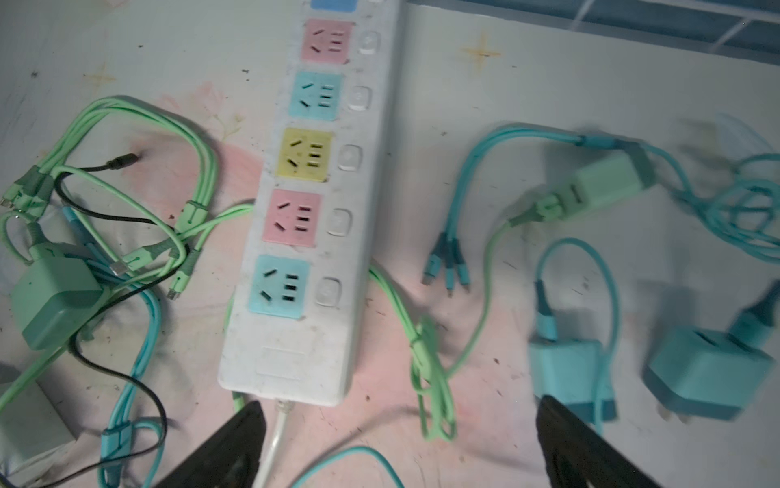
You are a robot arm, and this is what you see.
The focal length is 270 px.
<question>Would moving the gripper 3cm in its pointing direction leave it still before the darker teal cube charger at <709, 371>?</question>
<answer>Yes.</answer>
<question>the pale green adapter at <607, 181> less than 8cm from the end effector fingertips</question>
<answer>No.</answer>
<question>Lateral shift needed to align the end effector with the darker teal cube charger at <709, 371> (centimetres)? Round it.</question>
<answer>18cm to the right, more or less.</answer>
